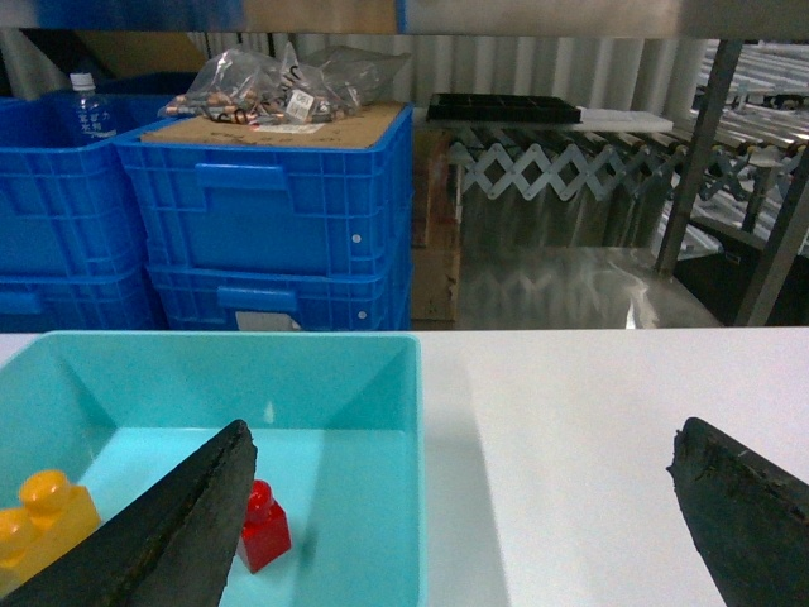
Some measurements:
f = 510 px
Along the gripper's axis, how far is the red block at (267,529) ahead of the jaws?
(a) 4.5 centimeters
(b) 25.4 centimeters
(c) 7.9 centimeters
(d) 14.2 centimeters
d
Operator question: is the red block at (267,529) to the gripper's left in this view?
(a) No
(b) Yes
b
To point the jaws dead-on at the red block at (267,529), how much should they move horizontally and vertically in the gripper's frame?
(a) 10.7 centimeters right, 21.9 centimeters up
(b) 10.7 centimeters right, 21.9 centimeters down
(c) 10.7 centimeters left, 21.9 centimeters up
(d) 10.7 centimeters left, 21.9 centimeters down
d
